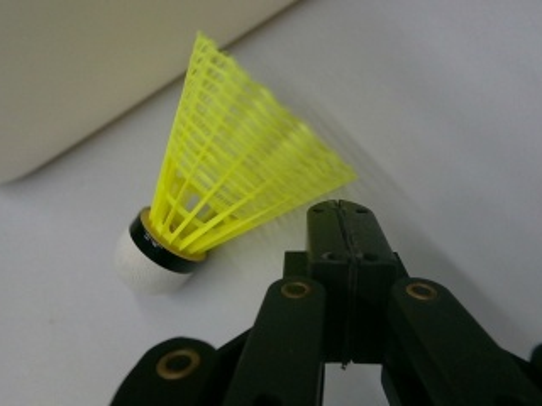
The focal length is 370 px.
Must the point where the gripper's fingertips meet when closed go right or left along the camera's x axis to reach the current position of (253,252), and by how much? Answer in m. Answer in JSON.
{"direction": "left", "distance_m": 0.024}

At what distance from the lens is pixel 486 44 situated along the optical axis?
0.15 meters

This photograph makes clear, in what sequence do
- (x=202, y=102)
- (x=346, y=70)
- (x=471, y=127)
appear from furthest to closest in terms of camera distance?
(x=346, y=70)
(x=471, y=127)
(x=202, y=102)

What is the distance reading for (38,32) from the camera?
0.410 ft

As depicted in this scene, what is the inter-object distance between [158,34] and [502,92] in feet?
0.45

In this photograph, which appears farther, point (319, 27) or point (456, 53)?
point (319, 27)

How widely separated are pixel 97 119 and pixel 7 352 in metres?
0.10

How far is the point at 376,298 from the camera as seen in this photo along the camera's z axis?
0.239 feet

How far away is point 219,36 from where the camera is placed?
161 mm

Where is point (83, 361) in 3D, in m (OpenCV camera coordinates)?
(-0.067, 0.057, 0.137)

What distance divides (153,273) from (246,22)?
112 millimetres

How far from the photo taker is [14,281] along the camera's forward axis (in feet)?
0.52

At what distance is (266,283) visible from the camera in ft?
0.43

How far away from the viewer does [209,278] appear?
13.8 centimetres

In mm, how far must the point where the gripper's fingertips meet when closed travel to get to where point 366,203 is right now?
29

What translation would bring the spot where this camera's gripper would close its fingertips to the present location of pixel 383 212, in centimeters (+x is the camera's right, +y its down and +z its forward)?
(2.3, -0.3, 1.9)

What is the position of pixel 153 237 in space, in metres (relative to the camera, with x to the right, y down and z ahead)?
(-0.036, 0.011, 0.116)

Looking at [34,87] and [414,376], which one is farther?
[34,87]

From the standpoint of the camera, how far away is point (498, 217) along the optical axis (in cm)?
11.9

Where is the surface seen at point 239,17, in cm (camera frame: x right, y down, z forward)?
(-1.3, -7.9, 15.8)

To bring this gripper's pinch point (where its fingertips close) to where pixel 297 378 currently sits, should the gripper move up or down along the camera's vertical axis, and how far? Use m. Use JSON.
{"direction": "down", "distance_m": 0.017}

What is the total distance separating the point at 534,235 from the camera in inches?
4.46

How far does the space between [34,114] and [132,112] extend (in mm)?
43

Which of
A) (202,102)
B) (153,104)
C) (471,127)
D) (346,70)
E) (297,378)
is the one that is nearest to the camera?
(297,378)

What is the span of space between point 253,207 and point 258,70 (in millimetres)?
85

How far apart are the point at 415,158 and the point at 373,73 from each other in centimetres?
4.5

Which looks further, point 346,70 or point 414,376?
point 346,70
